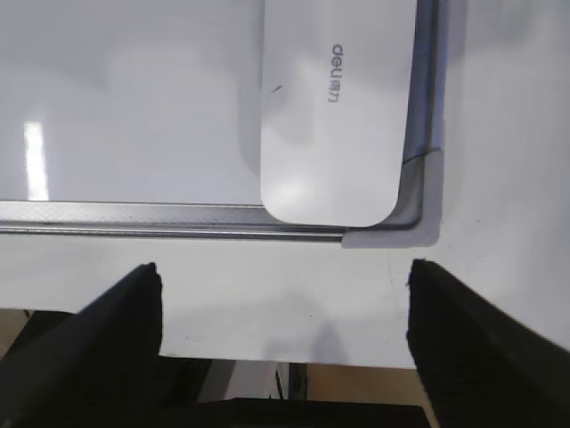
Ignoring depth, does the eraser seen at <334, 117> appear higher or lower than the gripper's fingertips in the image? Higher.
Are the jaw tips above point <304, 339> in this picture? Yes.
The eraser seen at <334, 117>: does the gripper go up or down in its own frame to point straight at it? Up.
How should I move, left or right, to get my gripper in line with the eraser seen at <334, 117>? Right.
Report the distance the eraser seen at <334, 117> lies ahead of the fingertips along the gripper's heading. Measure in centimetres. About 8.1 centimetres.
